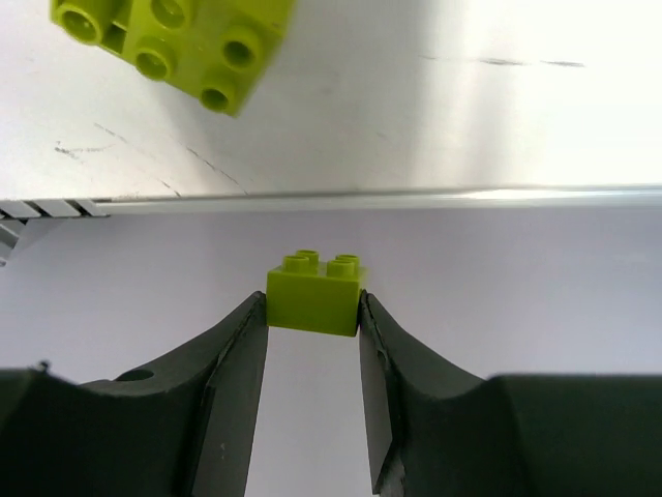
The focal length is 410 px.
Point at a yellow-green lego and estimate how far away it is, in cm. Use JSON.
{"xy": [313, 295], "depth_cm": 13.3}
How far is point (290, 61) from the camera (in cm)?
12.2
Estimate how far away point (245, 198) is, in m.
0.196
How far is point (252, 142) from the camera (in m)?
0.156
